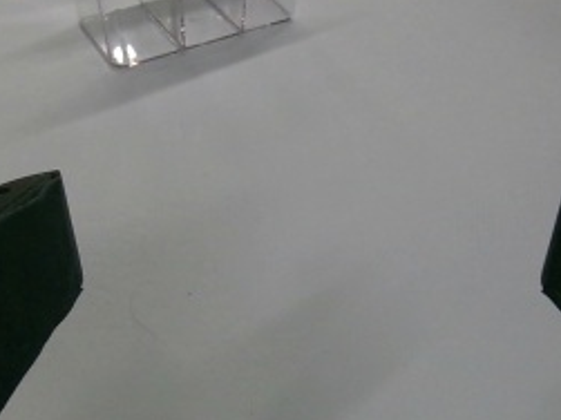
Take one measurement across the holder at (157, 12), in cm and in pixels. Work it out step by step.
Actual size ≈ 12.8 cm
Edge pixels: (81, 17), (289, 17)
Size in pixels = 289 - 81 = 208 px
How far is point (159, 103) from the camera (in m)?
0.26
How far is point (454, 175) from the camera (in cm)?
25.3
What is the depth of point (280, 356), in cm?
18.3
